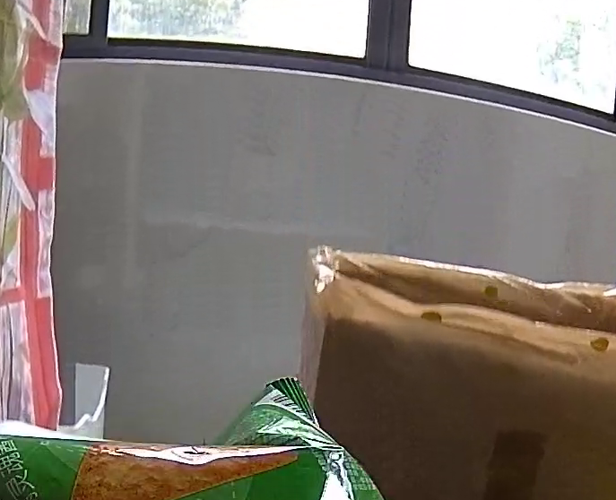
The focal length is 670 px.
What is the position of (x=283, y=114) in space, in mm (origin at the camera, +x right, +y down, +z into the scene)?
(-50, -321, 1562)

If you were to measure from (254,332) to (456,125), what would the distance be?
72.3 centimetres

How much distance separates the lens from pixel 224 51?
64.44 inches

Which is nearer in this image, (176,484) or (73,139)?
(176,484)

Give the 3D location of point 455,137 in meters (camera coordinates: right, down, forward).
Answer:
(0.366, -0.287, 1.629)

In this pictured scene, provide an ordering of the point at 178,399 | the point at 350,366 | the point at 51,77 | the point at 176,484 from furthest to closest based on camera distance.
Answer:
the point at 178,399, the point at 51,77, the point at 350,366, the point at 176,484

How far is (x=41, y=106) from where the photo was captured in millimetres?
805

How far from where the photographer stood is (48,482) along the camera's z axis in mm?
94

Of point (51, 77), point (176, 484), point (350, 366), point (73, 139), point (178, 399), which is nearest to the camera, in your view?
point (176, 484)

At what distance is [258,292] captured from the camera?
1.617 metres

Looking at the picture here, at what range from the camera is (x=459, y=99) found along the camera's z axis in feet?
5.312

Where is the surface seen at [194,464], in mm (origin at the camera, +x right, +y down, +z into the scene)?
(-17, 33, 98)

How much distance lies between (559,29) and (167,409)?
152.8 cm

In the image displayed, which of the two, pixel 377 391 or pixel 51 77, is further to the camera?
pixel 51 77

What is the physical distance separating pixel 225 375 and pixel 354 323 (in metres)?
1.366

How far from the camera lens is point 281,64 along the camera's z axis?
65.63 inches

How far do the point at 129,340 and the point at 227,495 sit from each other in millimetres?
1567

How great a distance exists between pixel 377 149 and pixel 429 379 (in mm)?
1322

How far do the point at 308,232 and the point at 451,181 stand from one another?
38.0 cm

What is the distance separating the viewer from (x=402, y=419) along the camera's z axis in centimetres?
32.7

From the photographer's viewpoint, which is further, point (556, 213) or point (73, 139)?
point (556, 213)

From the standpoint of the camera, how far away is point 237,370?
1641mm

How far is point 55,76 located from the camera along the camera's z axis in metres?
0.835
